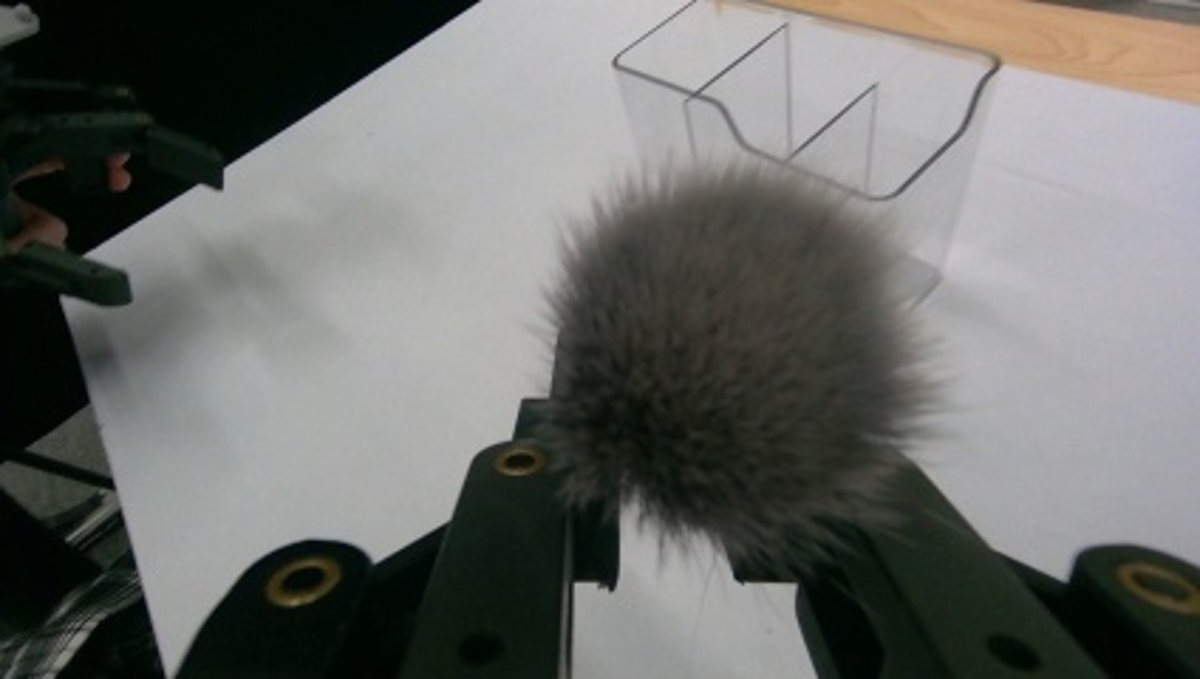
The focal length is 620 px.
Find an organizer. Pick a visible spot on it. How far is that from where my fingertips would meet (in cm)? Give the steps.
Where the fingertips would meet: pixel (647, 374), depth ~ 11.2 cm
Organizer: pixel (839, 100), depth ~ 25.2 cm
Forward = object depth - fingertip depth = 25.2 - 11.2 = 14.0 cm
Right of the fingertips ~ 9.0 cm
Down from the fingertips ~ -10.5 cm
Total distance = sqrt(forward**2 + right**2 + down**2) = sqrt(14.0**2 + 9.0**2 + (-10.5)**2) = 19.7 cm
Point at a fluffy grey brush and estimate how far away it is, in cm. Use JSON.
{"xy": [740, 403], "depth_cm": 6.4}
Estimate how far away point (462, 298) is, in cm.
34.1
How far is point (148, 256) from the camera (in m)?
0.451
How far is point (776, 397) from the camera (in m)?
0.064
